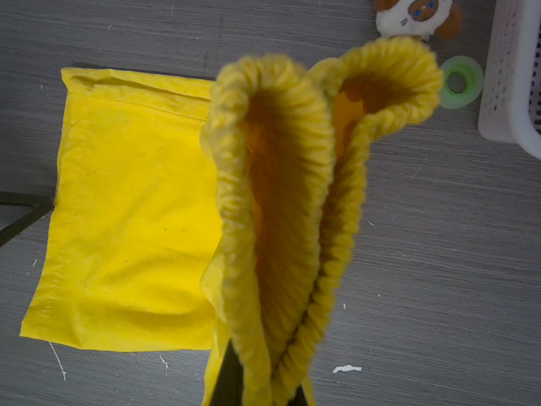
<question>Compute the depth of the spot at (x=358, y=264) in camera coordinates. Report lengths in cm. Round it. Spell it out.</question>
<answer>thirty-two centimetres</answer>
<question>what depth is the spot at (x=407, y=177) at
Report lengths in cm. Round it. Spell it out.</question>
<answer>thirty-one centimetres</answer>
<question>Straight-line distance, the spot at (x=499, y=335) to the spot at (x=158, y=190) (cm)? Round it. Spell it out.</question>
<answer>forty-three centimetres</answer>
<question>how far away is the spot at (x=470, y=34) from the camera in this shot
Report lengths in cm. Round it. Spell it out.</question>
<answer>thirty centimetres</answer>
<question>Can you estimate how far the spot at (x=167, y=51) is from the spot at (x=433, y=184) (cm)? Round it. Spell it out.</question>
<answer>thirty-five centimetres</answer>
